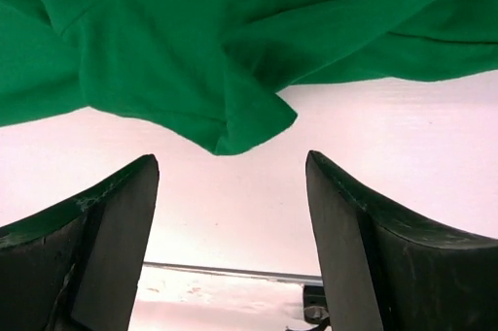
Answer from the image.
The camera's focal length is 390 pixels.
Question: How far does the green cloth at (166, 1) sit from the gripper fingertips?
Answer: 0.095 m

